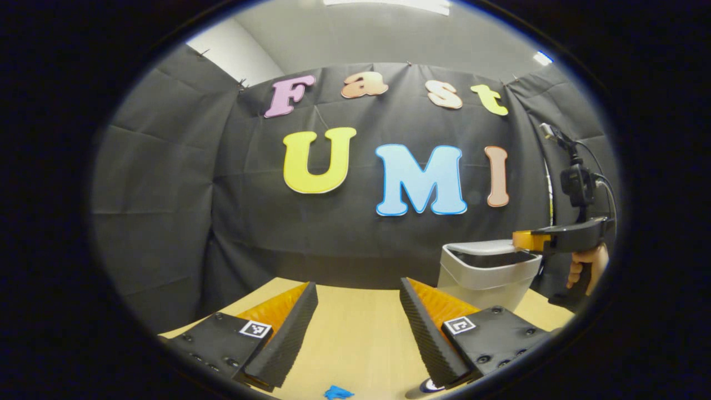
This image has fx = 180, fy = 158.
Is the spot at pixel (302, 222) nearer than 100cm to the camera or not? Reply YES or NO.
YES
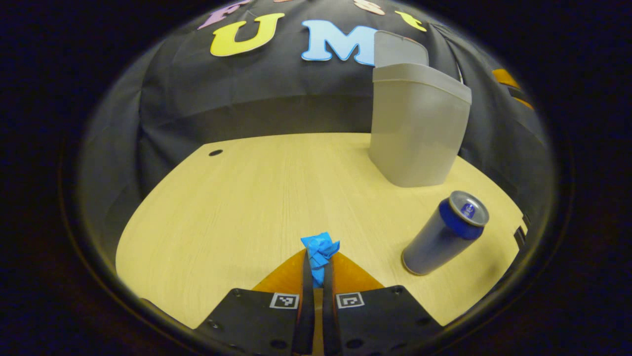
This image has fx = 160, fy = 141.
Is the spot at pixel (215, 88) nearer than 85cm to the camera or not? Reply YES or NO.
YES
